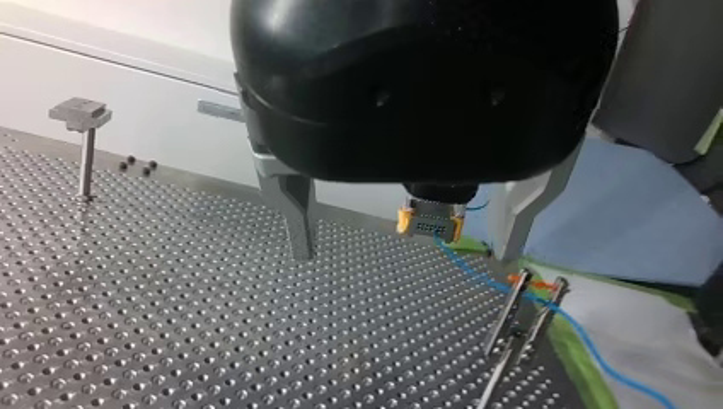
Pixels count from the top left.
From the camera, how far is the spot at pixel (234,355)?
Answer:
42.3 centimetres
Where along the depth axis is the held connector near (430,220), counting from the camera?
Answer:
51.2 centimetres
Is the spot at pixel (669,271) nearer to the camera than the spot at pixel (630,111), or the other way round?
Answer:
The spot at pixel (669,271)
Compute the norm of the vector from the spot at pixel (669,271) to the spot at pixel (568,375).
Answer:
46.9 centimetres
